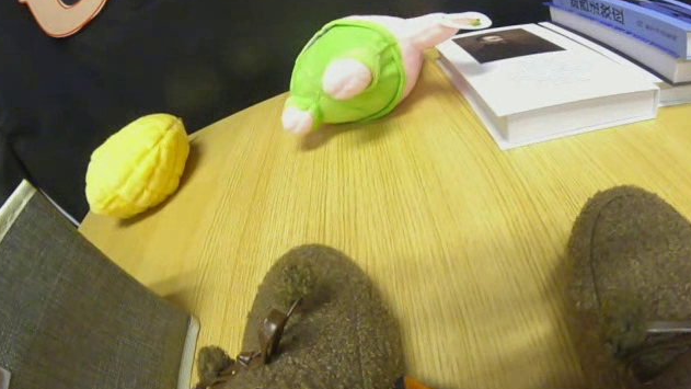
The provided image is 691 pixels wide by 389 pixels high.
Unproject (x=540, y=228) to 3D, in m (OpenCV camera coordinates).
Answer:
(0.123, 0.022, 0.204)

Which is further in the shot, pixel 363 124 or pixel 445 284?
pixel 363 124

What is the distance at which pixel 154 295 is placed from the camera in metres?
0.219

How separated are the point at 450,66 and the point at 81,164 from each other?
86.6 cm

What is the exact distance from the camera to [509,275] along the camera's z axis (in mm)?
187

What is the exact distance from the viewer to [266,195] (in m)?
0.360

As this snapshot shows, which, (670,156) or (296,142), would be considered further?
(296,142)

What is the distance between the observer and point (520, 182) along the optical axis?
0.795ft

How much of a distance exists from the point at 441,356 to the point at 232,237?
0.766 feet

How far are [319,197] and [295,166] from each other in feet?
0.254

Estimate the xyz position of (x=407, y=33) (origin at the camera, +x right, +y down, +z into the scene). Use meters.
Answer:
(0.055, -0.180, 0.312)

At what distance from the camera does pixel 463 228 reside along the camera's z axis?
0.756ft

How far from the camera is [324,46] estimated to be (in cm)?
31.9

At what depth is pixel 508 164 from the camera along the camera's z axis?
262mm

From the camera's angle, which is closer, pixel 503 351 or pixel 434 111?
pixel 503 351

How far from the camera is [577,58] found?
29.7 cm

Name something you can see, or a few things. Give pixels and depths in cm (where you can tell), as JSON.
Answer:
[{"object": "box", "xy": [75, 376]}, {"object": "shoe", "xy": [312, 341], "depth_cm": 12.8}]

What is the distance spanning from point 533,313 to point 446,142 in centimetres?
19.6
